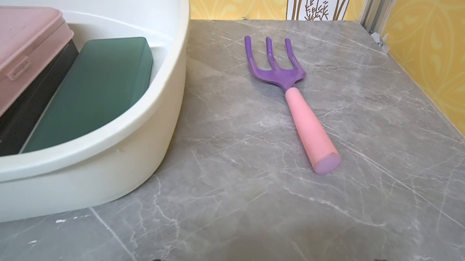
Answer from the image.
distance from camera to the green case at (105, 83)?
217 millimeters
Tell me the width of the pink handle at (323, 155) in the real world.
23 millimeters
